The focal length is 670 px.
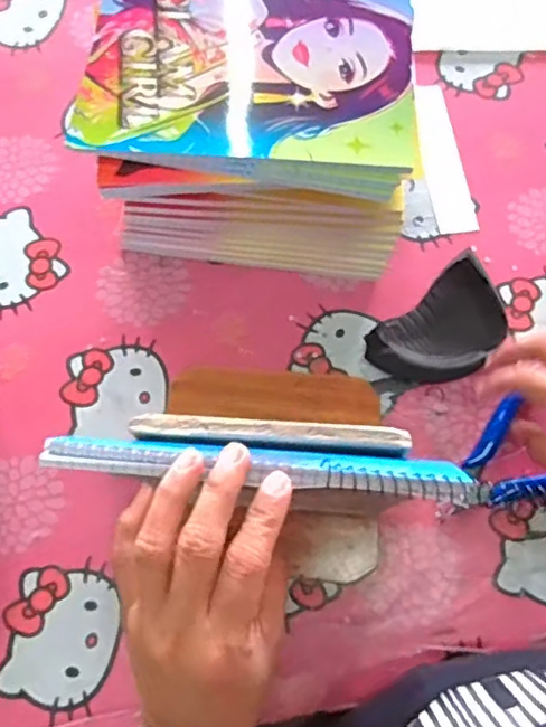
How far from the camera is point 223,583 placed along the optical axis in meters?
0.281

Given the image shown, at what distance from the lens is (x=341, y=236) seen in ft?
1.576

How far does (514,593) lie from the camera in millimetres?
441

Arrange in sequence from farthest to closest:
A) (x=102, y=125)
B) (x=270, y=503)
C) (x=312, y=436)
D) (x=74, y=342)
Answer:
(x=74, y=342)
(x=102, y=125)
(x=312, y=436)
(x=270, y=503)

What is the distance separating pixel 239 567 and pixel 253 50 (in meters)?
0.303

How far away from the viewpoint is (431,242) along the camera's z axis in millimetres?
516

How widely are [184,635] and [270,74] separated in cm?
31.3

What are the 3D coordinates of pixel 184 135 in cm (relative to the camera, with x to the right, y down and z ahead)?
(-5.2, -13.4, 38.7)

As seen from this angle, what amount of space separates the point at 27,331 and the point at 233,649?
301mm

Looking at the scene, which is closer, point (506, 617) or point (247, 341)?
point (506, 617)

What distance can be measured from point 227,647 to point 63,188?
383 mm

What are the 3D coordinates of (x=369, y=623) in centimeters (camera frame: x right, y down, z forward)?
(6.1, 16.4, 43.5)

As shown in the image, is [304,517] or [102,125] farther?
[304,517]

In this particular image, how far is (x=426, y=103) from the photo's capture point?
21.75 inches

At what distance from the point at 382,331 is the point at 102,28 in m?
0.272

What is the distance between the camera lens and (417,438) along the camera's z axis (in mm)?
470

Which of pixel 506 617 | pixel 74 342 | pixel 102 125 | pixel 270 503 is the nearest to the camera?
pixel 270 503

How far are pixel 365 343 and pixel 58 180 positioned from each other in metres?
0.274

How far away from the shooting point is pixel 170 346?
0.488m

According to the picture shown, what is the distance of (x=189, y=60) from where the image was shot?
1.322ft

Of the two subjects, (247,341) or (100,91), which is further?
(247,341)

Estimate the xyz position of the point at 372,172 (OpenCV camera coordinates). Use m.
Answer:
(0.058, -0.111, 0.384)

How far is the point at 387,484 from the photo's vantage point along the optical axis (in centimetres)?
30.8
